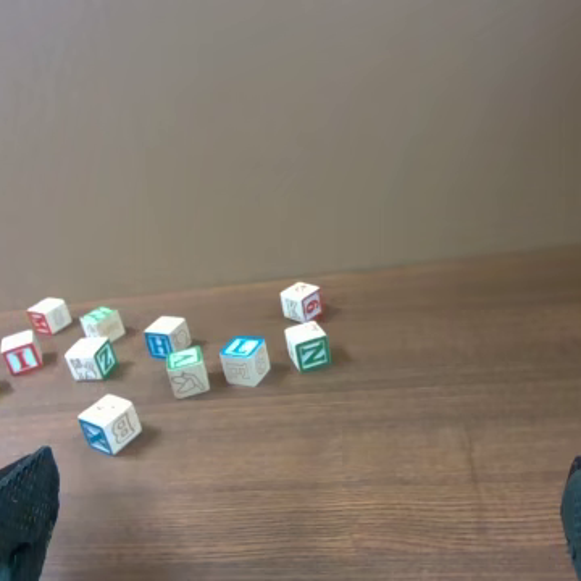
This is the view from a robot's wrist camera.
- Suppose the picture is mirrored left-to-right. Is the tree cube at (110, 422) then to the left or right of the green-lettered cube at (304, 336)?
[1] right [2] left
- 1
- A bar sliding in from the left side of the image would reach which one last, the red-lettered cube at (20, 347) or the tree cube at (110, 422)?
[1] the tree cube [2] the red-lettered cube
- 1
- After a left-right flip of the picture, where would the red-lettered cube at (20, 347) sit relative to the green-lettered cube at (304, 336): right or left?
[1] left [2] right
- 2
